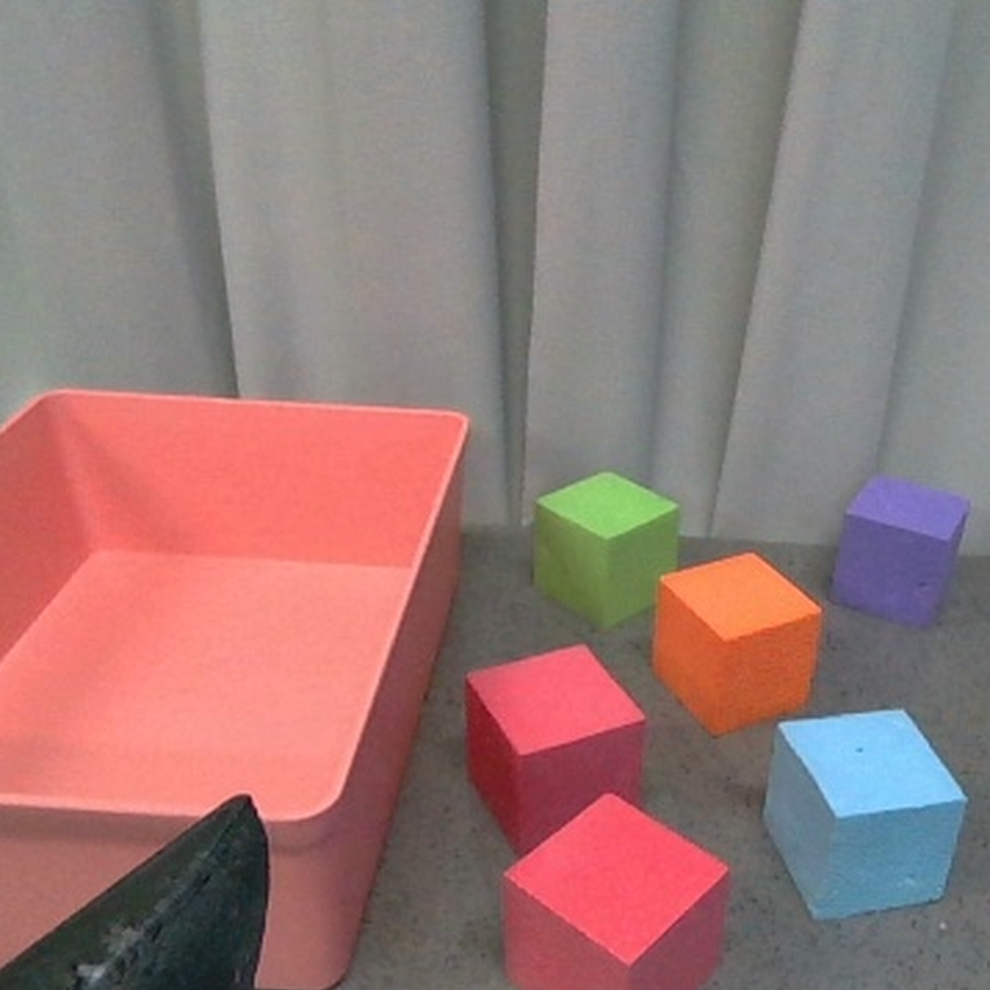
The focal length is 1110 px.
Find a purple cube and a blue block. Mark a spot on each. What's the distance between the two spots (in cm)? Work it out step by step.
Purple cube: at (905, 526), depth ~ 62.8 cm
Blue block: at (861, 795), depth ~ 44.0 cm
Offset in the image plane ~ 14.3 cm
Depth offset = 62.8 - 44.0 = 18.8 cm
Distance = sqrt(offset in the image plane**2 + depth offset**2) = sqrt(14.3**2 + 18.8**2) = 23.6 cm
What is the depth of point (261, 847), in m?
0.099
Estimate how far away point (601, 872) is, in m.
0.396
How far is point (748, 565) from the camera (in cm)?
58.0
